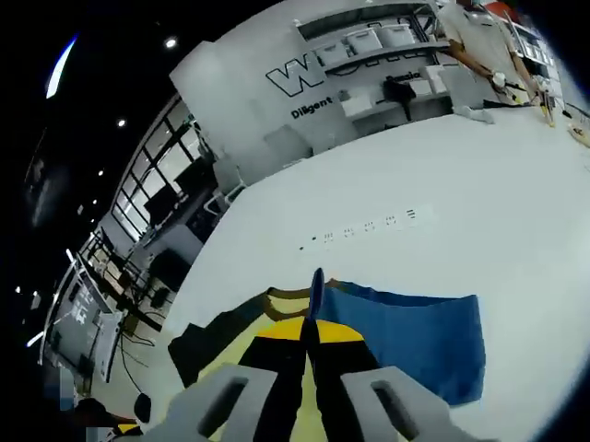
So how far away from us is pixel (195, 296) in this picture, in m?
0.394 meters
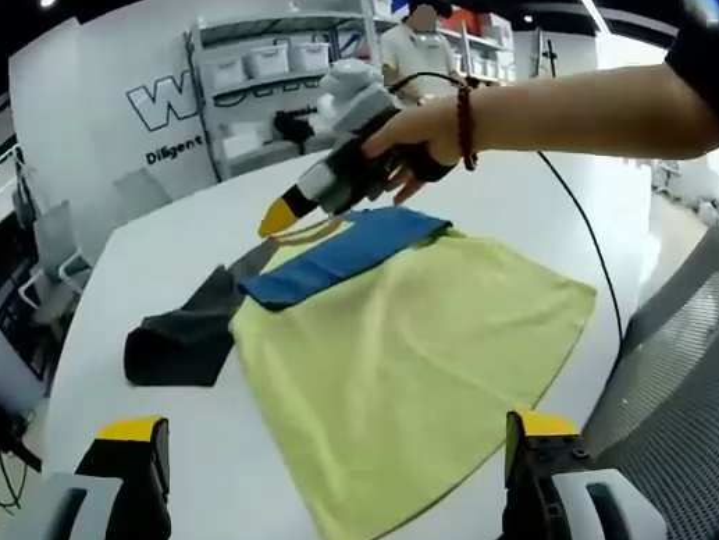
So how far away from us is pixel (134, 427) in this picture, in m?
0.070 meters
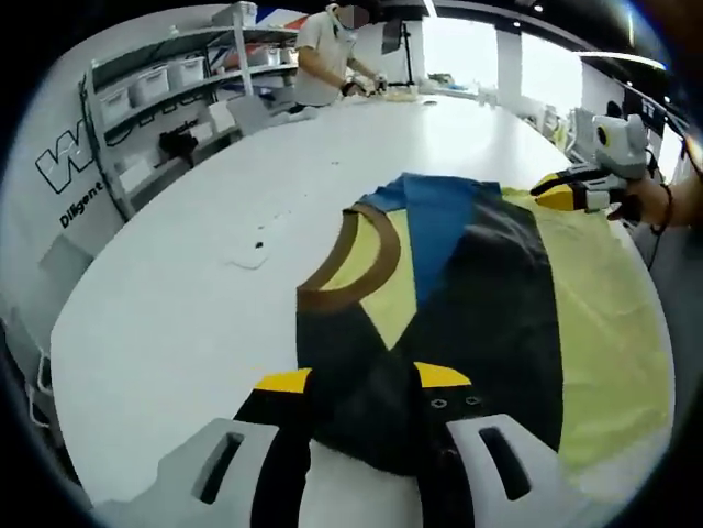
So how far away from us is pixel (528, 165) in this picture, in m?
0.364 meters
